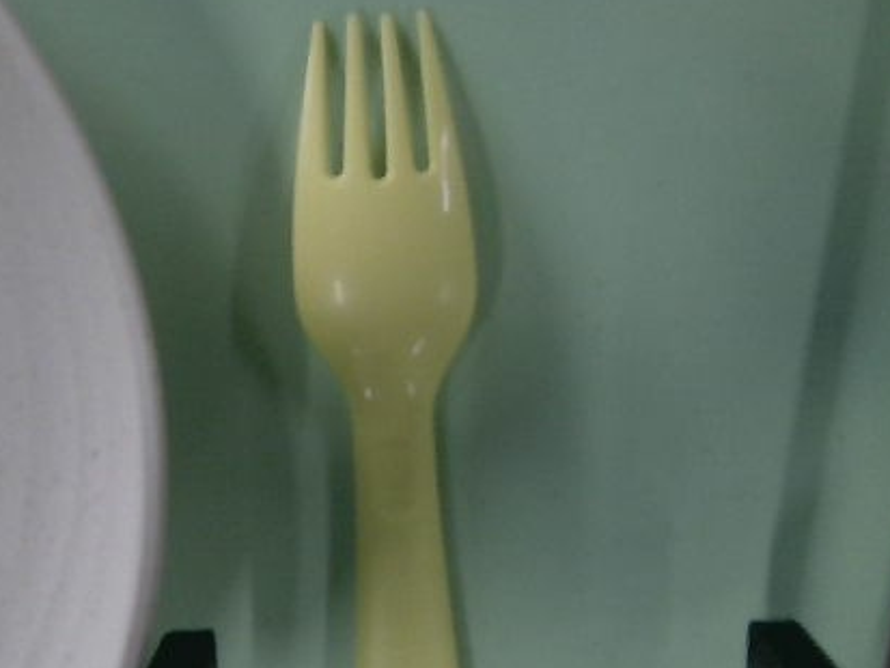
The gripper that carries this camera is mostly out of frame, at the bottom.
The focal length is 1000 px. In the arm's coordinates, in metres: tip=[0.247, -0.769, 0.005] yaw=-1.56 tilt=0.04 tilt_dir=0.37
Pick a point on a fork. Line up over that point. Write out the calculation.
Fork: at (382, 233)
Spot straight below the gripper: (477, 660)
Error right in the picture ≈ -0.013 m
Error up in the picture ≈ 0.069 m
Picture right, in the arm's axes = (cos(yaw), sin(yaw)) = (cos(-1.56), sin(-1.56)) = (0.011, -1.000)
Picture up, in the arm's axes = (-sin(yaw), cos(yaw)) = (1.000, 0.011)
Move = error right × picture right + error up × picture up = -0.013 × (0.011, -1.000) + 0.069 × (1.000, 0.011) = (0.069, 0.014) m
New position = tip + move = (0.247, -0.769) + (0.069, 0.014) = (0.316, -0.755) m
Distance to move = √(0.069² + 0.014²) = 0.070 m
Lined up before the move (within 0.02 m)? 0.070 ≥ 0.02, so no
